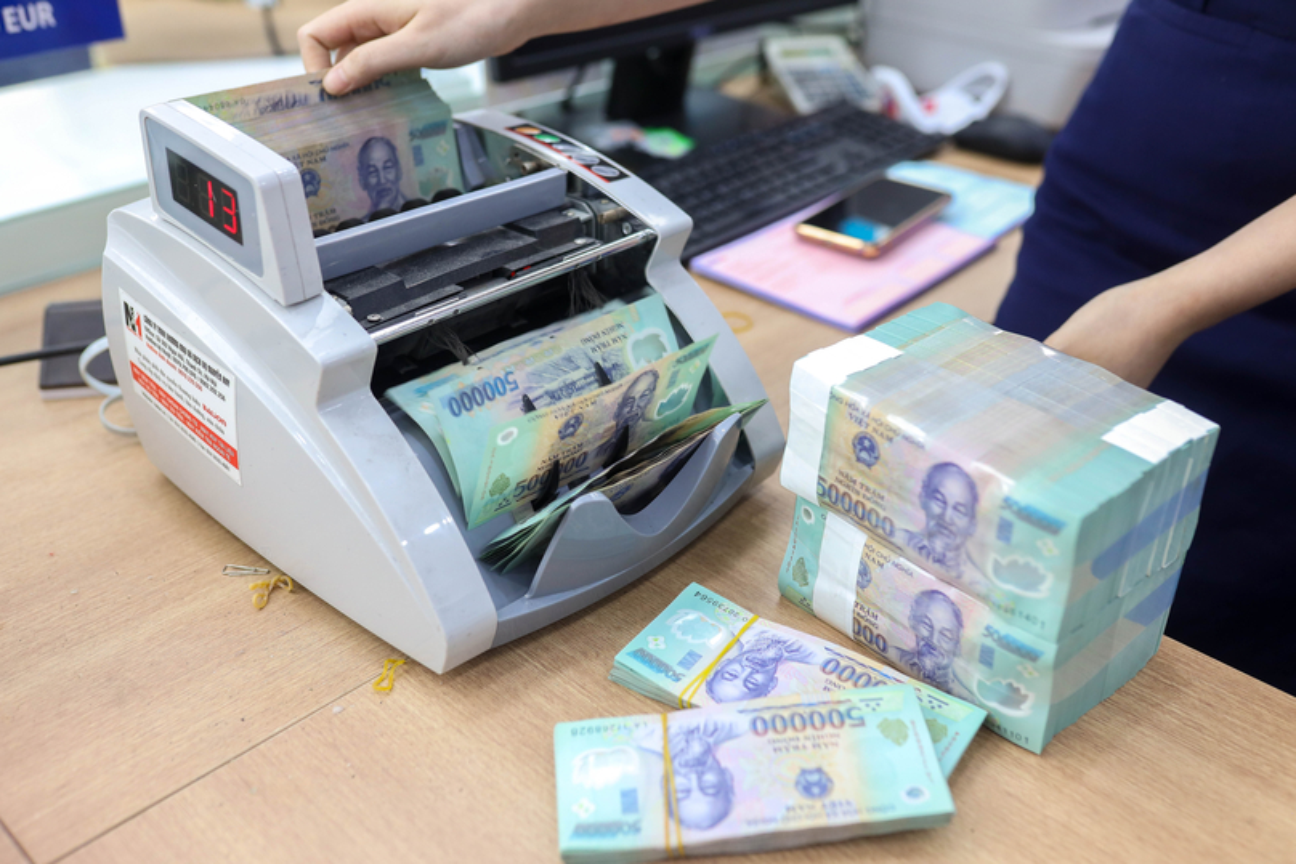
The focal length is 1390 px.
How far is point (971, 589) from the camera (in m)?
0.640
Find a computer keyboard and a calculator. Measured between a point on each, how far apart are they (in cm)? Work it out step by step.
Computer keyboard: at (781, 170), depth ≈ 112.6 cm
Calculator: at (822, 72), depth ≈ 129.8 cm
Gap across the image ≈ 13.5 cm
Depth gap = 129.8 − 112.6 = 17.2 cm
Distance = √(gap across the image² + depth gap²) = √(13.5² + 17.2²) = 21.9 cm
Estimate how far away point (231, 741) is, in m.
0.651
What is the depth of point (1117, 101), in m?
0.930
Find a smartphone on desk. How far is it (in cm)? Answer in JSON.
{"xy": [873, 217], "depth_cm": 104.8}
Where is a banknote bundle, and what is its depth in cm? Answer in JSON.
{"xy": [988, 513], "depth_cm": 62.0}
